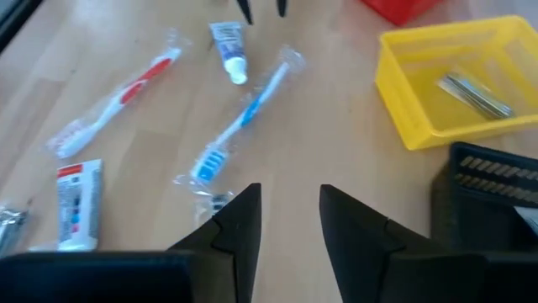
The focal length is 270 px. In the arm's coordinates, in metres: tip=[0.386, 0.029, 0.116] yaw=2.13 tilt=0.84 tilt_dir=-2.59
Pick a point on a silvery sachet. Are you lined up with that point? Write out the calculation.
Silvery sachet: at (475, 93)
Going straight down, the gripper lands at: (279, 246)
Gap right in the image ≈ 0.215 m
Gap up in the image ≈ 0.158 m
Image right, in the arm's axes = (cos(yaw), sin(yaw)) = (cos(2.13), sin(2.13)) = (-0.531, 0.848)
Image up, in the arm's axes = (-sin(yaw), cos(yaw)) = (-0.848, -0.531)
Move = gap right × image right + gap up × image up = 0.215 × (-0.531, 0.848) + 0.158 × (-0.848, -0.531) = (-0.248, 0.098) m
Target = tip + move = (0.386, 0.029) + (-0.248, 0.098) = (0.138, 0.127) m
Distance to move = √((-0.248)² + 0.098²) = 0.267 m
Lined up (within 0.02 m)? 0.267 ≥ 0.02, so no
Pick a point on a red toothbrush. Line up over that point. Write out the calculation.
Red toothbrush: at (118, 96)
Going straight down, the gripper lands at: (279, 246)
Gap right in the image ≈ -0.161 m
Gap up in the image ≈ 0.141 m
Image right, in the arm's axes = (cos(yaw), sin(yaw)) = (cos(2.13), sin(2.13)) = (-0.531, 0.848)
Image up, in the arm's axes = (-sin(yaw), cos(yaw)) = (-0.848, -0.531)
Move = gap right × image right + gap up × image up = -0.161 × (-0.531, 0.848) + 0.141 × (-0.848, -0.531) = (-0.034, -0.211) m
Target = tip + move = (0.386, 0.029) + (-0.034, -0.211) = (0.352, -0.182) m
Distance to move = √((-0.034)² + (-0.211)²) = 0.214 m
Lined up already (within 0.02 m)? 0.214 ≥ 0.02, so no
